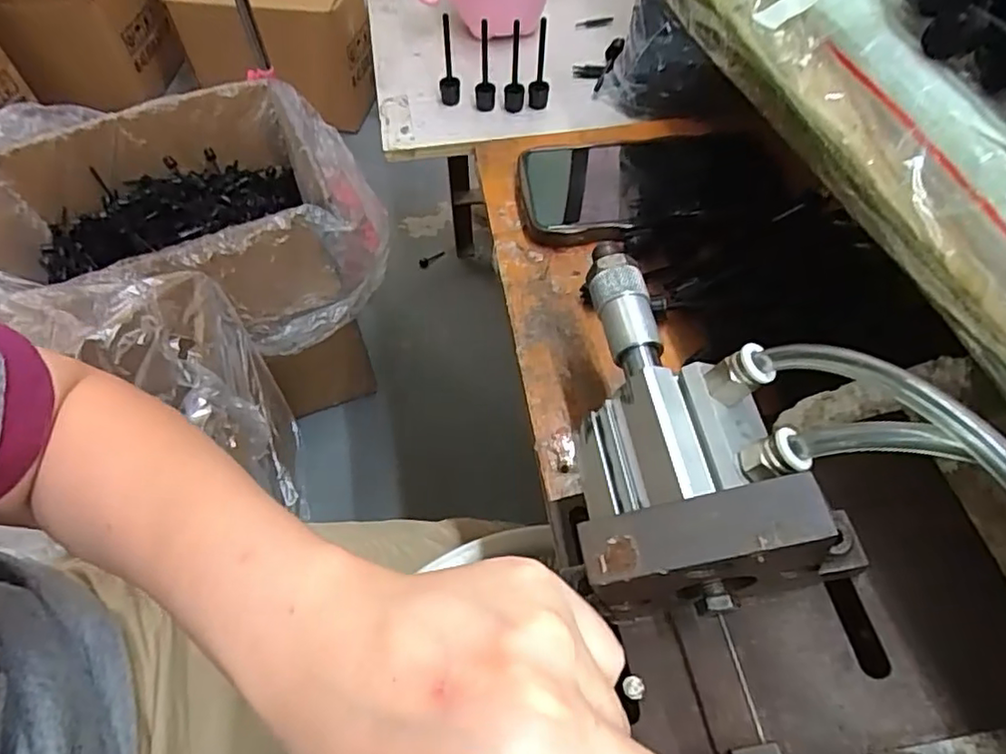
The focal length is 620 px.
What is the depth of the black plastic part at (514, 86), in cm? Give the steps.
Edge pixels: (513, 21), (513, 113)
True size ≈ 6.5 cm
Apparent size = 113 - 21 = 92 px
Depth = focal length · true size / apparent size = 620 · 6.5 / 92 = 43.8 cm
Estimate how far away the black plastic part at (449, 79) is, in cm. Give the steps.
Edge pixels: (448, 13), (448, 106)
True size ≈ 6.6 cm
Apparent size = 106 - 13 = 93 px
Depth = focal length · true size / apparent size = 620 · 6.6 / 93 = 44.0 cm
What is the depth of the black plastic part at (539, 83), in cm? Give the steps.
Edge pixels: (547, 20), (532, 109)
True size ≈ 6.4 cm
Apparent size = √((547 - 532)² + (109 - 20)²) = 90 px
Depth = focal length · true size / apparent size = 620 · 6.4 / 90 = 44.1 cm
